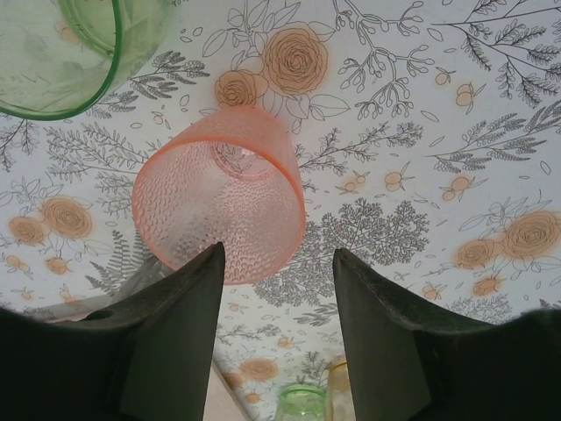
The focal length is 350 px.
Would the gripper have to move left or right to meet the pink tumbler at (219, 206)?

left

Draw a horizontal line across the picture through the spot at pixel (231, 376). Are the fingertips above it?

yes

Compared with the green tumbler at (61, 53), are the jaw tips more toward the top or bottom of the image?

bottom

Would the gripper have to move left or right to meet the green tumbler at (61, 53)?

left

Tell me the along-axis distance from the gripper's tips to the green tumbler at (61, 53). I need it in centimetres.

12.7 cm

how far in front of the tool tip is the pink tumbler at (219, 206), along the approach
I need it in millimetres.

61 mm

